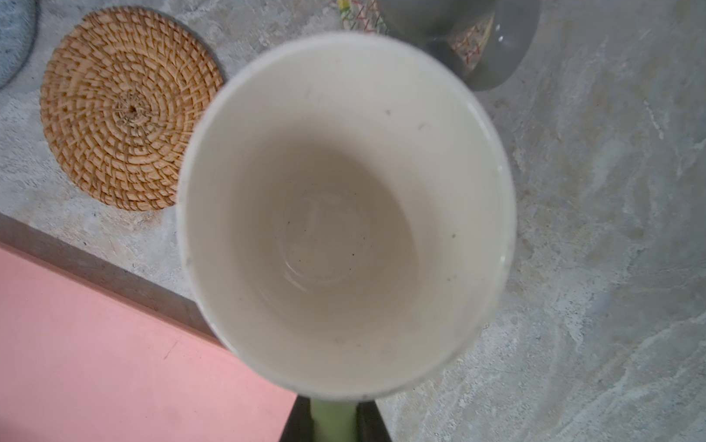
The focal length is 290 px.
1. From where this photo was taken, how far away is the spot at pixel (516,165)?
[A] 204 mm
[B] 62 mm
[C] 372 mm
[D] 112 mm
A
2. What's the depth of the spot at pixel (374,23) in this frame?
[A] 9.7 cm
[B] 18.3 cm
B
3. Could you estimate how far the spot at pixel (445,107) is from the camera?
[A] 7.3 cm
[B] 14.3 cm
A
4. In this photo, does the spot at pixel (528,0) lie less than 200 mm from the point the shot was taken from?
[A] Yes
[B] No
A
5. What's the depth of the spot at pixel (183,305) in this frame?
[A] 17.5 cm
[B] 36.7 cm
A
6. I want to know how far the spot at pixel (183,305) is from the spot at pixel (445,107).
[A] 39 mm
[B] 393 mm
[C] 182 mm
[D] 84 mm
C
